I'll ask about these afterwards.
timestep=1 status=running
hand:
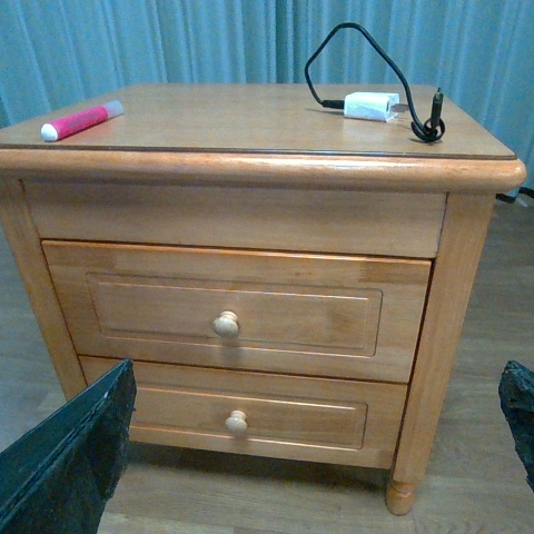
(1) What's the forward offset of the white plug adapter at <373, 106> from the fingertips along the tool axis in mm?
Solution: 389
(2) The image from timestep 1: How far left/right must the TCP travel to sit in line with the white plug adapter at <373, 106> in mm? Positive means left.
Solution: -90
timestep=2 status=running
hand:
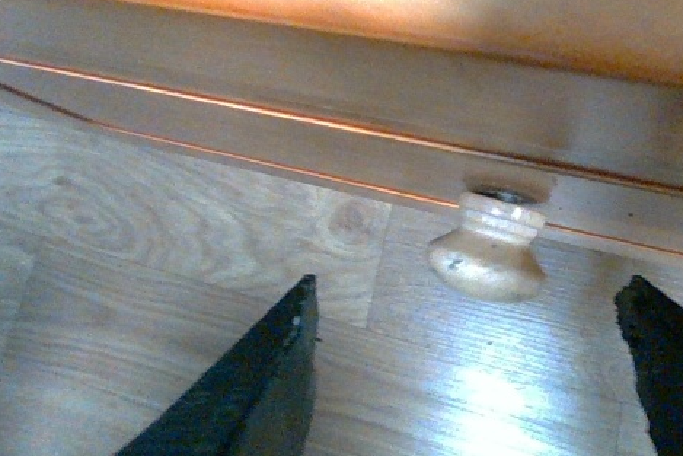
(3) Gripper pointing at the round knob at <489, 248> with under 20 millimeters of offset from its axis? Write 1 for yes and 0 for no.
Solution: 1
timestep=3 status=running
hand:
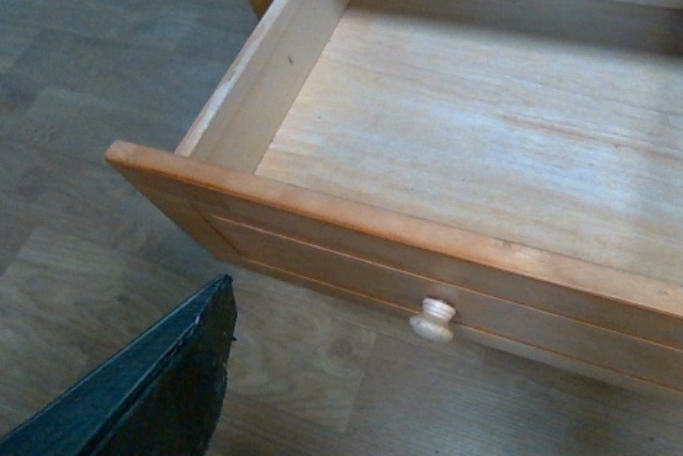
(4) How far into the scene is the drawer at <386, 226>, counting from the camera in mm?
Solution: 263
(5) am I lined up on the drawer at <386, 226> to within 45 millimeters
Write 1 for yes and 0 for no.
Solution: 0
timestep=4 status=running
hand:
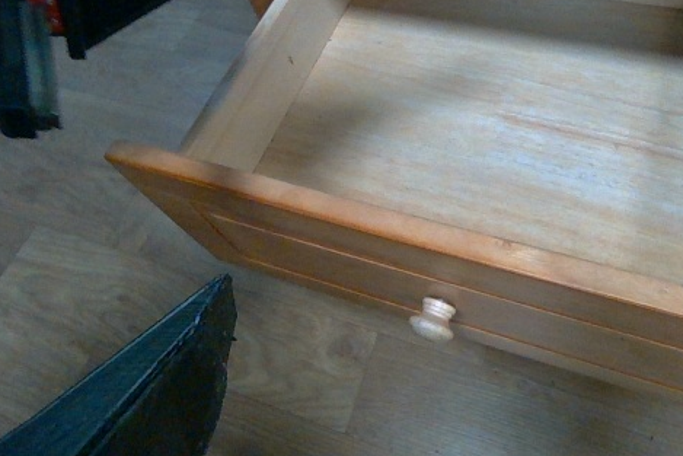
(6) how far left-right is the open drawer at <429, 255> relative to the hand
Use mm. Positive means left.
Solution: 2
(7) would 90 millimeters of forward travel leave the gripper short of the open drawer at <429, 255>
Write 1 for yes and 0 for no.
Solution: 1
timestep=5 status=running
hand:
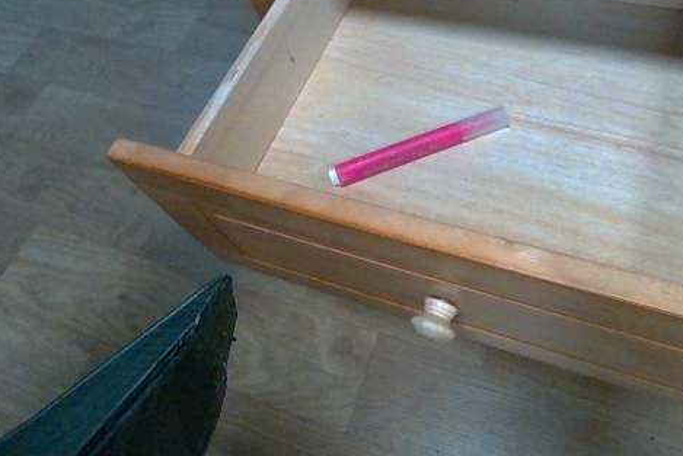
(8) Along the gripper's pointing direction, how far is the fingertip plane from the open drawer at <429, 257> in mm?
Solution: 133
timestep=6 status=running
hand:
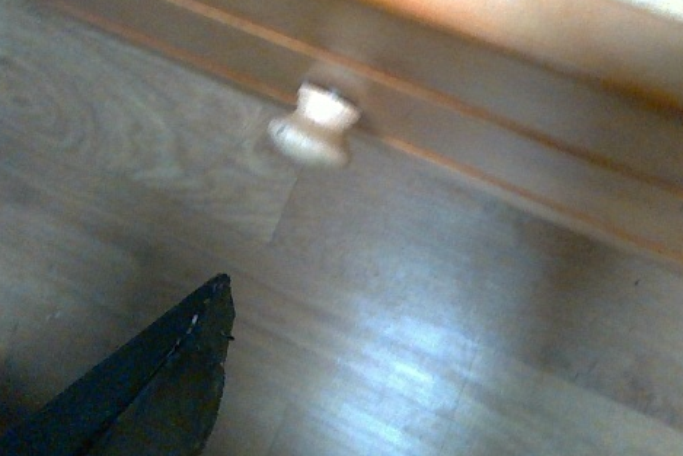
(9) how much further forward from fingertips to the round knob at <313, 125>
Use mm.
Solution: 66
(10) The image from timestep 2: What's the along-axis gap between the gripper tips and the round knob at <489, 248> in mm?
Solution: 15
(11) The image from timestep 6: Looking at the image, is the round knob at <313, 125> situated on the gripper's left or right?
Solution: left
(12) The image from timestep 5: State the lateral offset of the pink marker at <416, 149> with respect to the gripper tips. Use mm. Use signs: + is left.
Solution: 7
